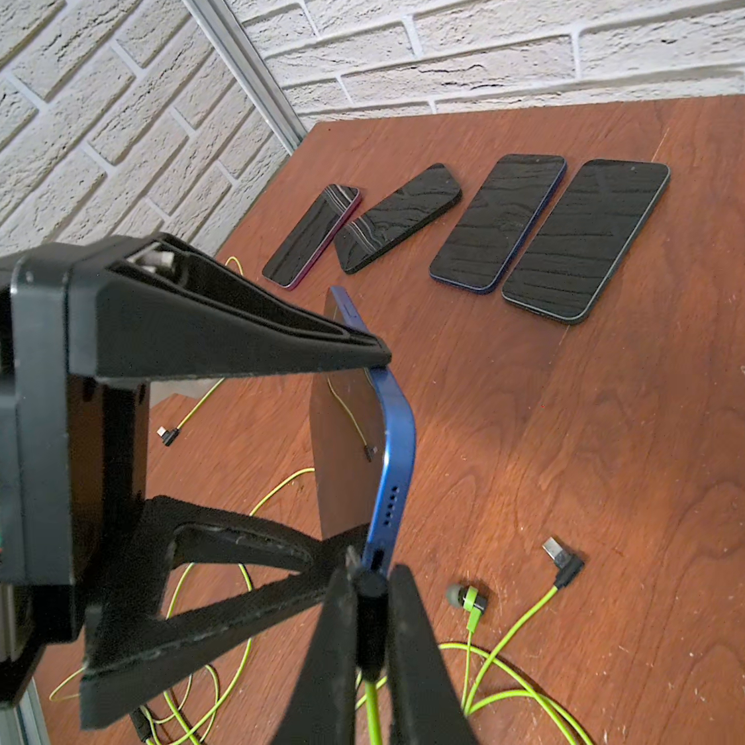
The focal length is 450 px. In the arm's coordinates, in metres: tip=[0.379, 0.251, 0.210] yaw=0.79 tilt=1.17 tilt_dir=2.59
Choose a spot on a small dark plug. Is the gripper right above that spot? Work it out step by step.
Small dark plug: at (371, 587)
Where the gripper would land: (377, 595)
Gap right in the picture ≈ 0.006 m
Gap up in the picture ≈ -0.001 m
Picture right, in the arm's axes = (cos(yaw), sin(yaw)) = (cos(0.79), sin(0.79)) = (0.704, 0.710)
Picture up, in the arm's axes = (-sin(yaw), cos(yaw)) = (-0.710, 0.704)
Move = gap right × picture right + gap up × picture up = 0.006 × (0.704, 0.710) + (-0.001) × (-0.710, 0.704) = (0.005, 0.004) m
New position = tip + move = (0.379, 0.251) + (0.005, 0.004) = (0.384, 0.255) m
Length of the move = √(0.005² + 0.004²) = 0.006 m
Lined up (within 0.02 m)? 0.006 < 0.02, so yes
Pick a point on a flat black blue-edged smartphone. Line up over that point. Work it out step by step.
Flat black blue-edged smartphone: at (398, 445)
Where the gripper would land: (377, 595)
Gap right in the picture ≈ 0.005 m
Gap up in the picture ≈ 0.032 m
Picture right, in the arm's axes = (cos(yaw), sin(yaw)) = (cos(0.79), sin(0.79)) = (0.704, 0.710)
Picture up, in the arm's axes = (-sin(yaw), cos(yaw)) = (-0.710, 0.704)
Move = gap right × picture right + gap up × picture up = 0.005 × (0.704, 0.710) + 0.032 × (-0.710, 0.704) = (-0.019, 0.026) m
New position = tip + move = (0.379, 0.251) + (-0.019, 0.026) = (0.360, 0.277) m
Length of the move = √((-0.019)² + 0.026²) = 0.032 m
Lined up before the move (within 0.02 m)? 0.032 ≥ 0.02, so no
